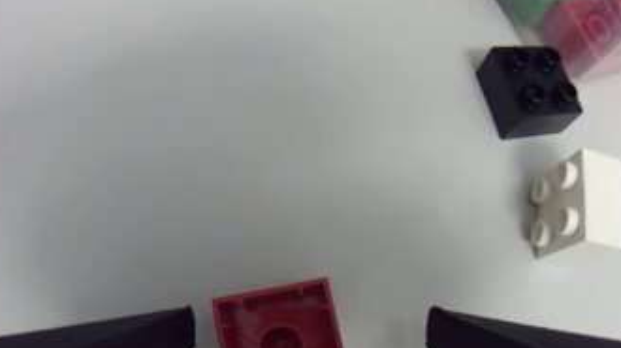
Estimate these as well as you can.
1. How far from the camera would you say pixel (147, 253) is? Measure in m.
Pixel (147, 253) sits about 0.134 m away.
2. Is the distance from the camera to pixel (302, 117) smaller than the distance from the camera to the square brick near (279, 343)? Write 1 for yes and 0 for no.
0
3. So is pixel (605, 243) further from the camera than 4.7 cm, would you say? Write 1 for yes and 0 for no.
1
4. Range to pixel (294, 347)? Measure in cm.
10.8 cm, roughly.
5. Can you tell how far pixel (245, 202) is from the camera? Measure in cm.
Approximately 14.2 cm.
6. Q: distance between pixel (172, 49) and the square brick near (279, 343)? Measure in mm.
They're about 122 mm apart.
